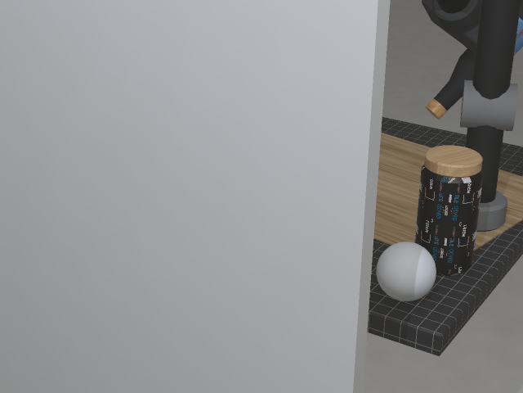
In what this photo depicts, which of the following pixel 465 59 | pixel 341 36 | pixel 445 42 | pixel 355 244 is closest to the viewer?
pixel 341 36

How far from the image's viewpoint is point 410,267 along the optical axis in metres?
1.032

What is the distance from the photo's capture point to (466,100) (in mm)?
1169

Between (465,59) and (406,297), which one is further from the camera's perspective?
(465,59)

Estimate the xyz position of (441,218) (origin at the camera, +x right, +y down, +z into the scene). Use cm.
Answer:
(20.6, 2.5, 108.6)

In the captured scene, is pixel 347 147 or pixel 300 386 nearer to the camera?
pixel 347 147

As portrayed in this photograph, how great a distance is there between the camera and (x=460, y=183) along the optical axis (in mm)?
1065

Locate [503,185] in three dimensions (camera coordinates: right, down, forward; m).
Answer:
(0.349, -0.016, 1.363)

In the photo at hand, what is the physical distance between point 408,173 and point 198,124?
67.2 cm

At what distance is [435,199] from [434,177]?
26 mm

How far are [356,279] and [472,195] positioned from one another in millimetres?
373

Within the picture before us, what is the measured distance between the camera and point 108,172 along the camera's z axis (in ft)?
2.815

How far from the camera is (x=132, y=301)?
90.2cm

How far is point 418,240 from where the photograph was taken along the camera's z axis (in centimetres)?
112.1

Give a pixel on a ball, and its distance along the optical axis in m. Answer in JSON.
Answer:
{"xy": [406, 271], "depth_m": 1.032}

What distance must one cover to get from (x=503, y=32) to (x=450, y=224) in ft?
0.785

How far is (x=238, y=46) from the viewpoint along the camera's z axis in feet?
2.401

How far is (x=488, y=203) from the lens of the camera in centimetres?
122.4
